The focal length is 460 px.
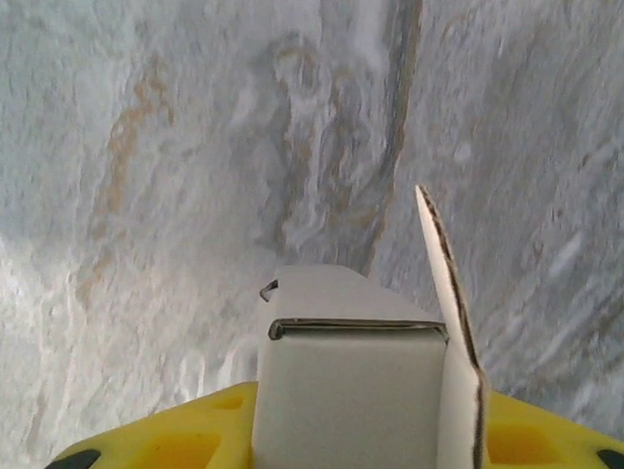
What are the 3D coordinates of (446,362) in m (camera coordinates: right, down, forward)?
(0.019, 0.018, 0.063)

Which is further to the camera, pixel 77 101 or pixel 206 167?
pixel 206 167

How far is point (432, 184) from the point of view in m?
0.240

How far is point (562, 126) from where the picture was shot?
9.58 inches

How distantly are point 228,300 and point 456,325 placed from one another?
0.638 feet

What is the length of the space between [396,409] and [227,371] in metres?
0.218

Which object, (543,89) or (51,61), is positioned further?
(543,89)

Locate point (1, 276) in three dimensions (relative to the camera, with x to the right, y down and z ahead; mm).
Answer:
(-141, 19, 210)

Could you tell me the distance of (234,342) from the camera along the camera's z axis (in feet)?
0.847

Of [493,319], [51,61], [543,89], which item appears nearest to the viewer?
[51,61]

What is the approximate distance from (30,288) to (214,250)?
0.085 m

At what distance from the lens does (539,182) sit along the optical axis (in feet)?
0.843

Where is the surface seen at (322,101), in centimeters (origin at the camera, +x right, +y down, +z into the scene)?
(0.5, -6.1, 20.7)

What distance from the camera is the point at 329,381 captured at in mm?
63

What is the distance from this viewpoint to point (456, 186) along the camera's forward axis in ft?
0.804

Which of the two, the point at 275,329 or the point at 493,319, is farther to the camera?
the point at 493,319

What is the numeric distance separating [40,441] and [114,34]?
22.1cm

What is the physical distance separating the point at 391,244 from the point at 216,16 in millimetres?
143

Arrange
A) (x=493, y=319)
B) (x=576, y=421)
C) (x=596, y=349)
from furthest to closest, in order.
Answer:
(x=576, y=421) > (x=596, y=349) > (x=493, y=319)

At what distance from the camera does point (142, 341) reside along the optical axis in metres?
0.243

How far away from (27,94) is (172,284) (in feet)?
0.343

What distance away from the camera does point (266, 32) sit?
0.616 ft

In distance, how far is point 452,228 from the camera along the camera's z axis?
258 millimetres
